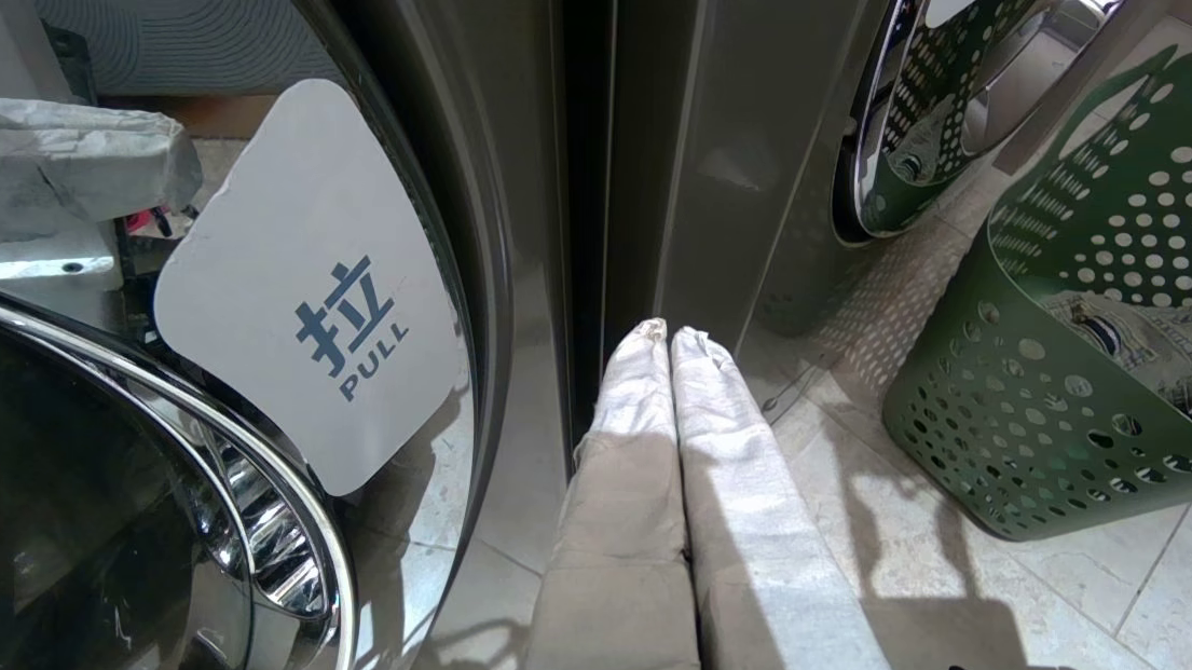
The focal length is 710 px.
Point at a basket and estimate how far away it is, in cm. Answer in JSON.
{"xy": [1046, 432], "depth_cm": 55.4}
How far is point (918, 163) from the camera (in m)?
0.404
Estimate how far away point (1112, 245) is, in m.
0.769
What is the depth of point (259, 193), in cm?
11.8
